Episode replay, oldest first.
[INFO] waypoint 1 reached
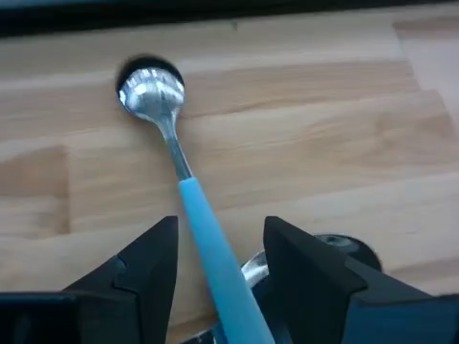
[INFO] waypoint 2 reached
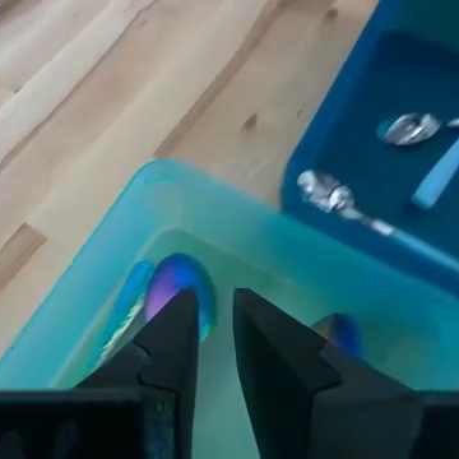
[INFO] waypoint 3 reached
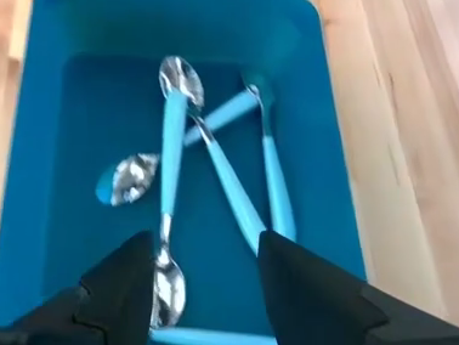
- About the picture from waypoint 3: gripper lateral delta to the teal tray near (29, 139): 9.3 centimeters left.
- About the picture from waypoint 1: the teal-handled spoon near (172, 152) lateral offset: 2.0 centimeters left.
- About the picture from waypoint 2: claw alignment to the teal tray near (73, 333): 7.6 centimeters left, 9.1 centimeters down.
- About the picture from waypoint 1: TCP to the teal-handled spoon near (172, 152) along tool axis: 3.2 centimeters.
